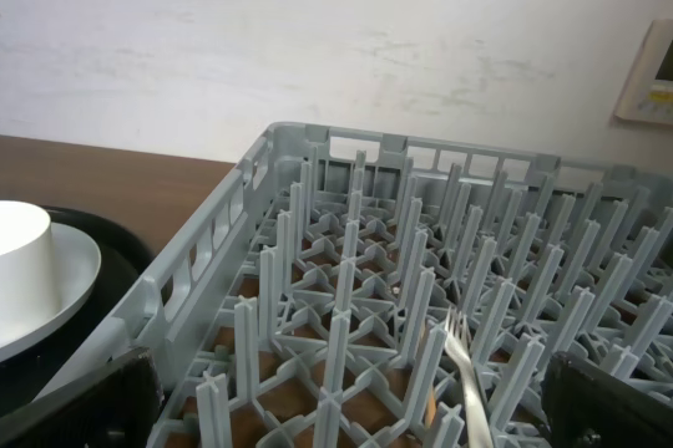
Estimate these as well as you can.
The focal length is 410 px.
Right now, the plate seen at (77, 259) is 0.358 metres from the gripper tips.
Relative to the jaws, the side-to-side position of the fork seen at (458, 341) is 0.081 metres to the right.
Counting only the direction the gripper points, the fork seen at (458, 341) is ahead of the jaw tips by 0.173 metres.
